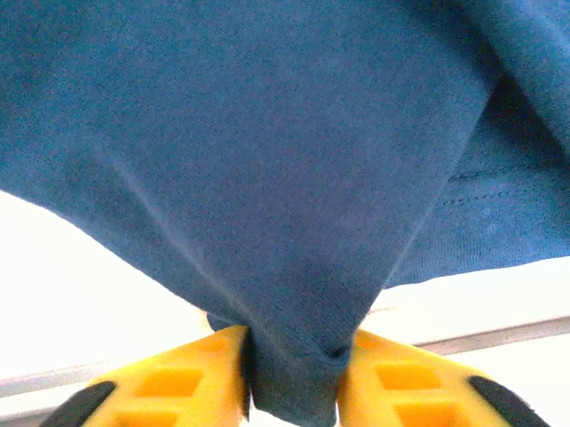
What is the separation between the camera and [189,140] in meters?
0.082

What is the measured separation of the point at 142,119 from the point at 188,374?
5.8 centimetres

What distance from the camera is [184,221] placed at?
8.1cm

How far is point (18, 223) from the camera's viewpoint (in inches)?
3.72

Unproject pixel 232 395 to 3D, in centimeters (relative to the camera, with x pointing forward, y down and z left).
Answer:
(7.2, 3.8, 1.1)

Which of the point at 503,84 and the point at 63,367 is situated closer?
the point at 503,84

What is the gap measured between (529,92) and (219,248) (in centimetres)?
8.2

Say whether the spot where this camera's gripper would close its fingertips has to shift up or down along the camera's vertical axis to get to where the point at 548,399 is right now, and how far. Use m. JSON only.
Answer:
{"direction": "down", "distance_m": 0.023}

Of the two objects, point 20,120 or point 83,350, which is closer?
point 20,120

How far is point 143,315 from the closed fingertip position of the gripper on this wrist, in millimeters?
45

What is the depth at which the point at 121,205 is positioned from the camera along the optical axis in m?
0.086

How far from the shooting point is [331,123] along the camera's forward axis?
8.1 cm

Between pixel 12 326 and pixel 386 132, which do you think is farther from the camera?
pixel 12 326

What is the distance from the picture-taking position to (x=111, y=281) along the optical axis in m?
0.099

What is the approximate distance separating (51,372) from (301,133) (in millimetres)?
106

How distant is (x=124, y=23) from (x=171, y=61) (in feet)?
0.044

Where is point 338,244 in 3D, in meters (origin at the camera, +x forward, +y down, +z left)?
(0.080, 0.007, -0.012)

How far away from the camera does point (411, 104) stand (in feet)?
0.265

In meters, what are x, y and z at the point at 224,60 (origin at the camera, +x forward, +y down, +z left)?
(0.083, -0.036, 0.014)

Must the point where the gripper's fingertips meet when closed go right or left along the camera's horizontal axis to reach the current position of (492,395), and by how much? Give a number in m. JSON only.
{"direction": "right", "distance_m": 0.033}

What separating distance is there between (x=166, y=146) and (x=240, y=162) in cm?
1.8

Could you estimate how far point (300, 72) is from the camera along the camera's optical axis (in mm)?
83

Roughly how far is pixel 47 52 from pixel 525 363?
0.508 feet

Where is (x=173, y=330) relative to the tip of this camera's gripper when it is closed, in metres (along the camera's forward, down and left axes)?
(0.010, 0.000, 0.035)

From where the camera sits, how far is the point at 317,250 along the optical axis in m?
0.079
